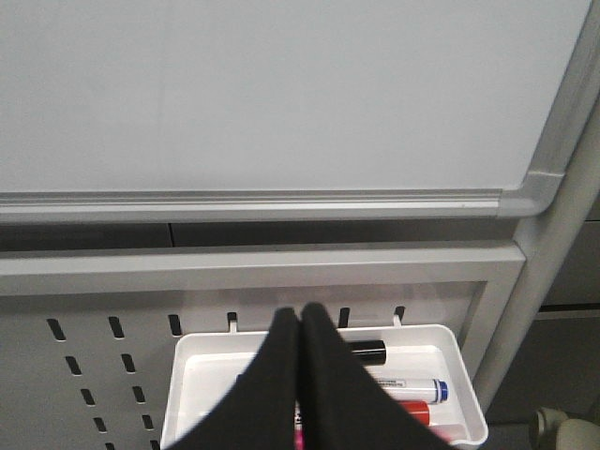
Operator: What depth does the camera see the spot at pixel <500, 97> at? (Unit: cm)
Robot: Approx. 22.6 cm.
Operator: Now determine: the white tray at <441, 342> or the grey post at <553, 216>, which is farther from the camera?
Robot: The white tray.
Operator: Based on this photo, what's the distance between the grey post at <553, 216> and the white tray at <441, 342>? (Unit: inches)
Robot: Approx. 4.8 in.
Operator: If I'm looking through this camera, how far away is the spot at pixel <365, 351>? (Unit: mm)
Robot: Approx. 332 mm.
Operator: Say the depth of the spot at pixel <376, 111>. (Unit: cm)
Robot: Approx. 22.8 cm.
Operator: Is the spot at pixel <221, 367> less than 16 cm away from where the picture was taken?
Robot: No.
